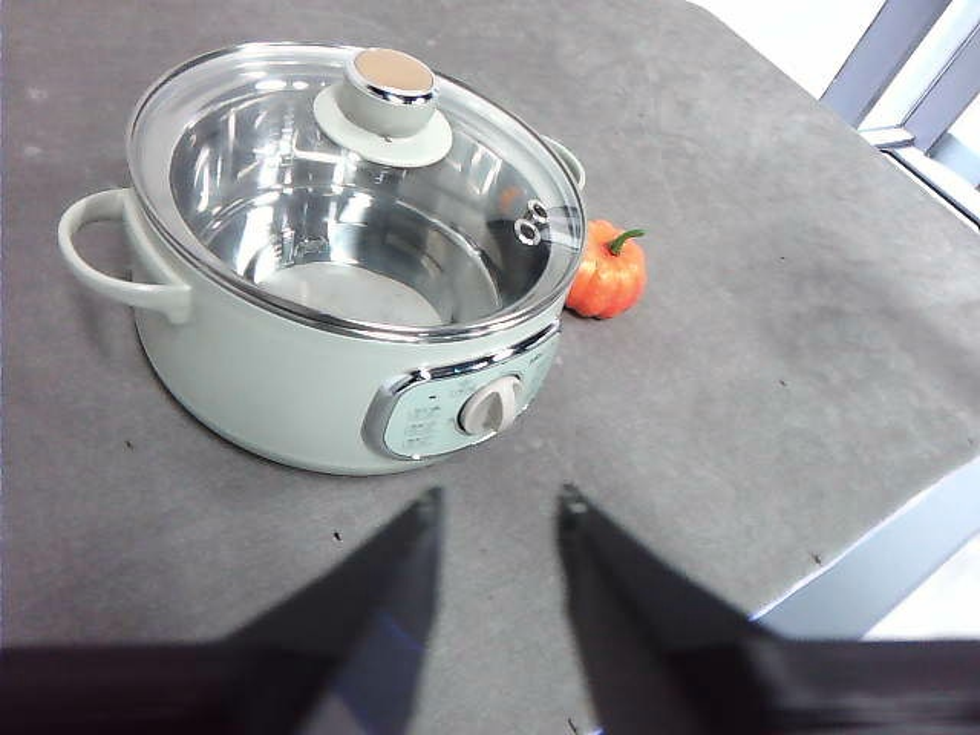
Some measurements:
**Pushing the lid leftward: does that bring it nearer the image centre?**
No

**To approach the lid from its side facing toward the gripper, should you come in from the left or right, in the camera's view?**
Right

